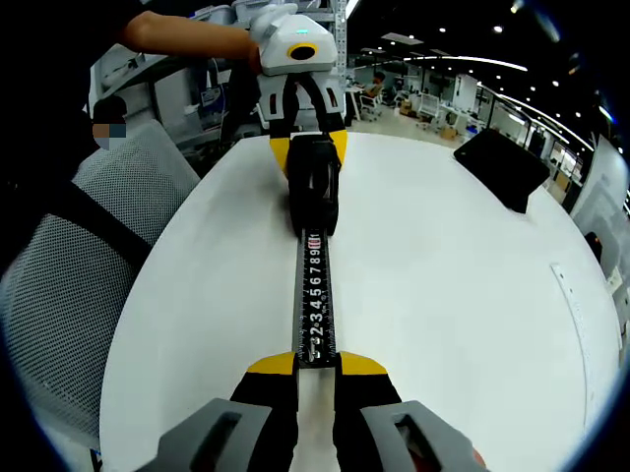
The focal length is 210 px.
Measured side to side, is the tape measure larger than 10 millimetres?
yes

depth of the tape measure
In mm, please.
118

